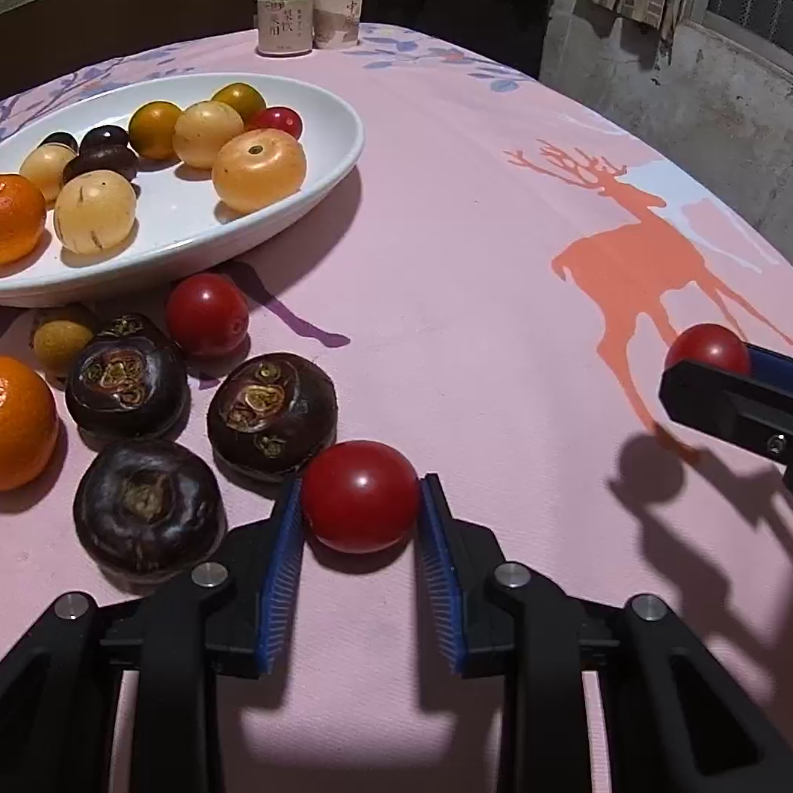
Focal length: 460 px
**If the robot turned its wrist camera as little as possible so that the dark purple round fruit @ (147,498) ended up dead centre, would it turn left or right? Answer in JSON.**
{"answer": "left"}

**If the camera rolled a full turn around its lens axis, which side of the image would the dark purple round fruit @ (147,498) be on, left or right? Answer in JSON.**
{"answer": "left"}

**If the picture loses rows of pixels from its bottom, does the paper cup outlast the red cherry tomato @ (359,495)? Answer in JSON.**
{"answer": "yes"}

